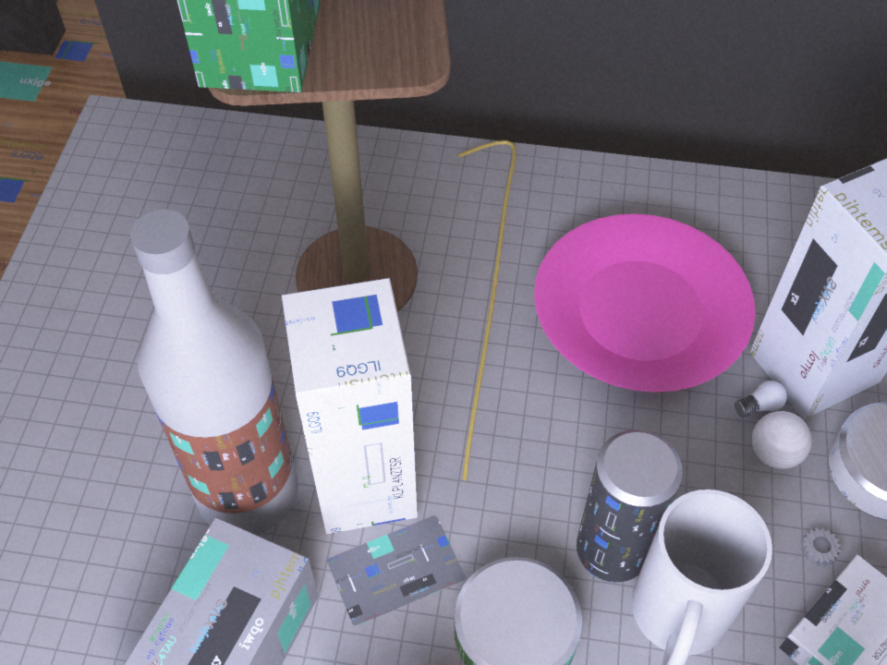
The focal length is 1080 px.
lens-to-can at pixel (626, 503) distance (inches) ... 26.0
camera-to-gear at pixel (826, 540) distance (inches) ... 30.6
sensor-to-spot at (637, 481) distance (inches) ... 26.1
the spot at (236, 425) z distance from camera (inches) ... 26.0
